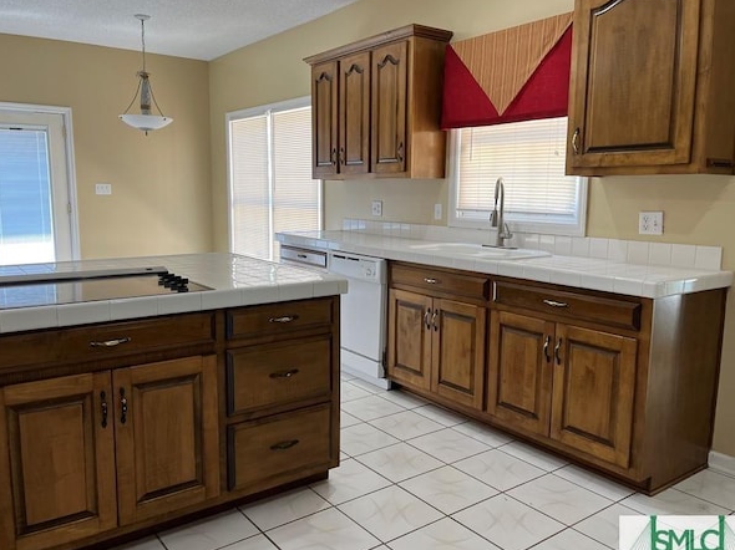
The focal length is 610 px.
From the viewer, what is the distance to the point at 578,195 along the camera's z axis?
10.4 ft

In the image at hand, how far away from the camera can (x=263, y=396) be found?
2269 millimetres

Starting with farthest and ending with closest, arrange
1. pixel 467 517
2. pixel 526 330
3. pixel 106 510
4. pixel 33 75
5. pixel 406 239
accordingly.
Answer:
pixel 33 75 → pixel 406 239 → pixel 526 330 → pixel 467 517 → pixel 106 510

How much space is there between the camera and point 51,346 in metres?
1.79

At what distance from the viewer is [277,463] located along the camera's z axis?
2.34 meters

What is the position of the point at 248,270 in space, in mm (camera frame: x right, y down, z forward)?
(-507, -19, 2585)

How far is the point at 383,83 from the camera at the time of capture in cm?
381

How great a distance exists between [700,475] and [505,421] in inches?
33.4

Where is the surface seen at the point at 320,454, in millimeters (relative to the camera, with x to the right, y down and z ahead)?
(-190, 728, 2461)

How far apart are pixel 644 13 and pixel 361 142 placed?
1.97 meters

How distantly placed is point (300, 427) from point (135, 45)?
491 centimetres

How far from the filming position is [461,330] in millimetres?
3119

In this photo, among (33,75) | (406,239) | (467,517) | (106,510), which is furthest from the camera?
(33,75)

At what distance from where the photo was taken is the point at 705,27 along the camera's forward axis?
233cm

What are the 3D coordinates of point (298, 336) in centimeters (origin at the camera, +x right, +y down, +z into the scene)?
(-26, 24, 232)

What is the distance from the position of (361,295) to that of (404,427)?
92cm

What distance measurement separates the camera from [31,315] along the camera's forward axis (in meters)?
1.73

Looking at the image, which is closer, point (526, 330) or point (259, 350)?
point (259, 350)

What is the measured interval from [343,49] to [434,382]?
2.30 meters

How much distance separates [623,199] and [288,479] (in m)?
2.03

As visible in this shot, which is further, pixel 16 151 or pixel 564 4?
pixel 16 151

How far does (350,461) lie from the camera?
2.76 m

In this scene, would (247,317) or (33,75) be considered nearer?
(247,317)
